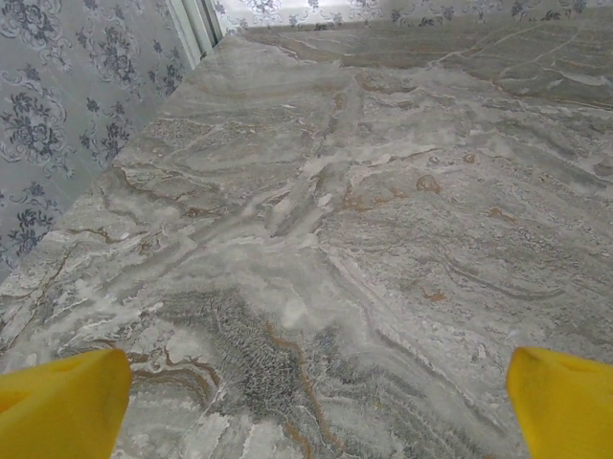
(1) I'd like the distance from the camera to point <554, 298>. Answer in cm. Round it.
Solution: About 16 cm
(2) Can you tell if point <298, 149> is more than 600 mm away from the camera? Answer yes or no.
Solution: No
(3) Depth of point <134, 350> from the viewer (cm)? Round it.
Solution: About 18 cm
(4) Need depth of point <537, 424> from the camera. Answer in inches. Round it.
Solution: About 3 in
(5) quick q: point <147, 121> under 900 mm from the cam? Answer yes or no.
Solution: Yes
